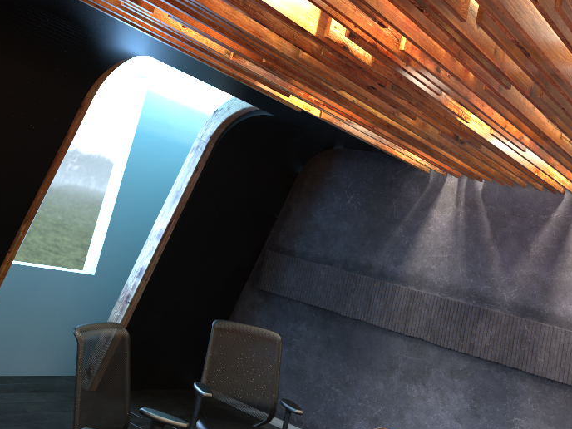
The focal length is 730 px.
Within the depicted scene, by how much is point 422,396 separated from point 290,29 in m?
4.78

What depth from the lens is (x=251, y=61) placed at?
4.52 m

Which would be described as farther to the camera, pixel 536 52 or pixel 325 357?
pixel 325 357

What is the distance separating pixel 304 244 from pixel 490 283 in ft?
7.08

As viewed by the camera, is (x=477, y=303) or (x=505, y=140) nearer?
(x=505, y=140)

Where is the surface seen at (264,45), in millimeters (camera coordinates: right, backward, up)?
(-119, -4056, 951)

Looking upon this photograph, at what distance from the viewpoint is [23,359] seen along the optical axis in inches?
299

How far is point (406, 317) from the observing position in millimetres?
7700

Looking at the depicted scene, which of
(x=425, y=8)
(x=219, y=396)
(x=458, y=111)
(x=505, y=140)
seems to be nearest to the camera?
(x=425, y=8)

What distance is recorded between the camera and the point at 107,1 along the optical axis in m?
3.88

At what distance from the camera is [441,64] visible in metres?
3.57

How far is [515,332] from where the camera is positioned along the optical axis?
7091 millimetres

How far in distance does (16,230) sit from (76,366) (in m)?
2.71

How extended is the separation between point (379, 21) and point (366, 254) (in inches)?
201

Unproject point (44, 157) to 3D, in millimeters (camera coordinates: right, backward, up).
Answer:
(-2005, -6034, 464)

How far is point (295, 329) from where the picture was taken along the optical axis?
843cm

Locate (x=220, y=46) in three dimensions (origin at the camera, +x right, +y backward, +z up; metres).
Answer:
(-0.41, -4.48, 1.05)

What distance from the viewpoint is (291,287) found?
852 centimetres

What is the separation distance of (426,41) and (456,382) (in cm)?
470

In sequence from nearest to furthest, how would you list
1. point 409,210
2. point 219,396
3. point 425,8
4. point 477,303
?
point 425,8, point 219,396, point 477,303, point 409,210

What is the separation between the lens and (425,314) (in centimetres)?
759

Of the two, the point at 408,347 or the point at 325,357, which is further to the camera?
the point at 325,357

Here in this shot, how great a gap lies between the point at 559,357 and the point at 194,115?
15.5 feet
